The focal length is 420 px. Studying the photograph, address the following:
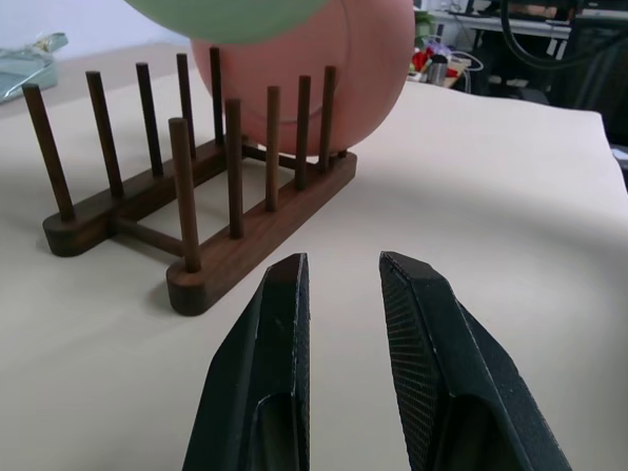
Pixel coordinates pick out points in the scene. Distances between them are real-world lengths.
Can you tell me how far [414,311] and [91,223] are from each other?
9.86 inches

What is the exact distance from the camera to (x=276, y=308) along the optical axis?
2.89 inches

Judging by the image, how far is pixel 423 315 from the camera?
7.1cm

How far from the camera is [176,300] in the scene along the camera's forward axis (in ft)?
0.718

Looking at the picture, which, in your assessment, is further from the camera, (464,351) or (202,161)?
(202,161)

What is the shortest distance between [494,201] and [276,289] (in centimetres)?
32.2

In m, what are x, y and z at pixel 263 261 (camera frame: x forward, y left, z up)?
(0.269, 0.032, -0.017)

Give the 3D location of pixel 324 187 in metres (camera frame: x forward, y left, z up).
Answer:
(0.330, -0.008, 0.039)

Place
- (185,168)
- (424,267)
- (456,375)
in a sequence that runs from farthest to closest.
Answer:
(185,168) > (424,267) > (456,375)

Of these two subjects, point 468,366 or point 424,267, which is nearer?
point 468,366

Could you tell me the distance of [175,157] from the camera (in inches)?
7.47

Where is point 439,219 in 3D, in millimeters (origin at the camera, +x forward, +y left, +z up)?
(324, -97, 13)

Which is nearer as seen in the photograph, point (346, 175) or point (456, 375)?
point (456, 375)

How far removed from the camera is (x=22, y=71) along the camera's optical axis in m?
0.540

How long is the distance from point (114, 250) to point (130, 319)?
2.65 inches

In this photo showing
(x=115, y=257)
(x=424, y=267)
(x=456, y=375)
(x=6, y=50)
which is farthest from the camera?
(x=6, y=50)

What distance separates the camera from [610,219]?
0.342 m

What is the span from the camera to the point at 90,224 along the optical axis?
263 mm

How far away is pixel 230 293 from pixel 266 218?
61mm

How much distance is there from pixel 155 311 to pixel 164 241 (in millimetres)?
47

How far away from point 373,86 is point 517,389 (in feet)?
0.912

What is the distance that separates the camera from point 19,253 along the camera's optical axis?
0.827 feet

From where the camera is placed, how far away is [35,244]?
0.855 feet
